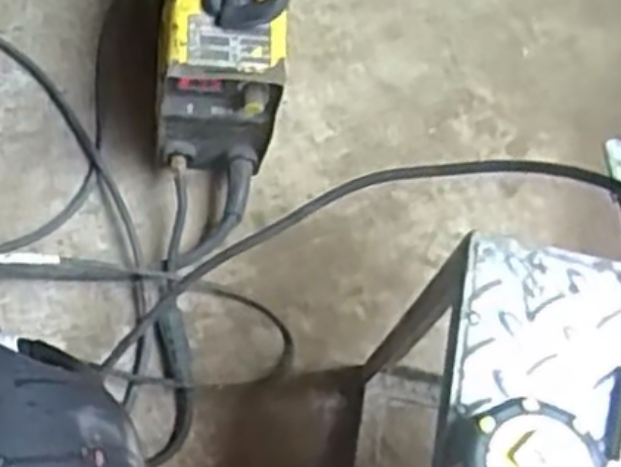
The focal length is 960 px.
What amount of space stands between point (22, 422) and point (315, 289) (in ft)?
1.992

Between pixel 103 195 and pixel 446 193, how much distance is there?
336mm

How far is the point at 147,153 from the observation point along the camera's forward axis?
930mm

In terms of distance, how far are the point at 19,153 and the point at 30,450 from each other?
658mm

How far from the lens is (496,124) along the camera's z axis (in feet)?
3.345

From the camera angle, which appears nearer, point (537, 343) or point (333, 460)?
point (537, 343)

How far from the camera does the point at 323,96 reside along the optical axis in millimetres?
1001

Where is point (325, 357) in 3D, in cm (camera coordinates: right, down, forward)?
(1.3, 11.3, 88.8)

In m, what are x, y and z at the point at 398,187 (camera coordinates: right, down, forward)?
(0.084, -0.045, 0.975)

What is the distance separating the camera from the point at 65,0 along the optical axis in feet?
3.252

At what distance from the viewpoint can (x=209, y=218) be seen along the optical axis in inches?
36.61

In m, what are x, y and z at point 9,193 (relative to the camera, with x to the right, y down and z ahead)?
(-0.288, -0.038, 0.894)

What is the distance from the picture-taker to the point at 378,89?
1009 millimetres

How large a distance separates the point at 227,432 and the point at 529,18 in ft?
1.874

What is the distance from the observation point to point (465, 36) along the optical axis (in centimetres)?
106.8

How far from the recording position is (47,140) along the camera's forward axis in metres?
0.931

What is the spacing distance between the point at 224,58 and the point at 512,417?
40.3cm

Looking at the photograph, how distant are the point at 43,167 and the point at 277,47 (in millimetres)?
275

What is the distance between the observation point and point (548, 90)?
105.4 cm
